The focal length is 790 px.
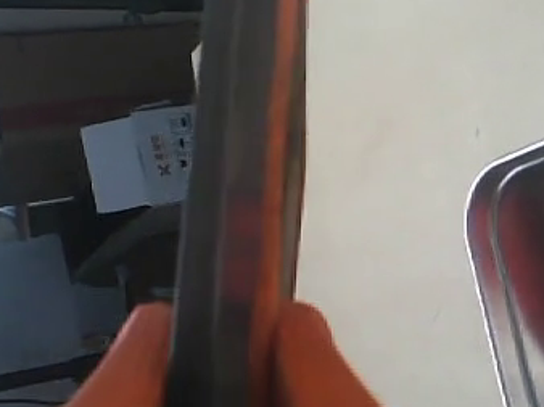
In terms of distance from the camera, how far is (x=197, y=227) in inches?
3.88

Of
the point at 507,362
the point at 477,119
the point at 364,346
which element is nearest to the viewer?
the point at 507,362

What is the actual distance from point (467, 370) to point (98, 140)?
123.6cm

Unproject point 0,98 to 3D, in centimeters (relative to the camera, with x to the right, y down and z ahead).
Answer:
(-63.9, -24.6, 183.0)

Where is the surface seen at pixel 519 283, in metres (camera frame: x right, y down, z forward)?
(0.132, 0.043, 0.441)

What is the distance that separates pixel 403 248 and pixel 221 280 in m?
0.519

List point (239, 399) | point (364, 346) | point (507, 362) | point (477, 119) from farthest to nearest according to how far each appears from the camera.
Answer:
point (364, 346)
point (477, 119)
point (507, 362)
point (239, 399)

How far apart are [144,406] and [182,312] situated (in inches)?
0.53

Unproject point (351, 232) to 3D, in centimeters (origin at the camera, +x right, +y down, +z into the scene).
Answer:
(6.7, 2.4, 67.5)

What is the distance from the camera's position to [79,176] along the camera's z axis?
2152 millimetres

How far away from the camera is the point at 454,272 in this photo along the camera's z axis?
0.547m

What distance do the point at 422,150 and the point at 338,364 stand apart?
48.2 centimetres

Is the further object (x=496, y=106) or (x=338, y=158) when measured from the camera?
(x=338, y=158)

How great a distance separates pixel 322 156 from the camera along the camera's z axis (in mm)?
710

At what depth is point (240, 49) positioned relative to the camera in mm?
103

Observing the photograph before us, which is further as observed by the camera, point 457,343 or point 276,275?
point 457,343

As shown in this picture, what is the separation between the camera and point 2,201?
2253mm

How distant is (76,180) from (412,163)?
67.98 inches

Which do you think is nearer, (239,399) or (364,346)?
(239,399)

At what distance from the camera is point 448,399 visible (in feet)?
1.874

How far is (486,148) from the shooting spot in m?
0.503

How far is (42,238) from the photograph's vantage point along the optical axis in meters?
2.100

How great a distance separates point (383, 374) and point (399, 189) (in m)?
0.154
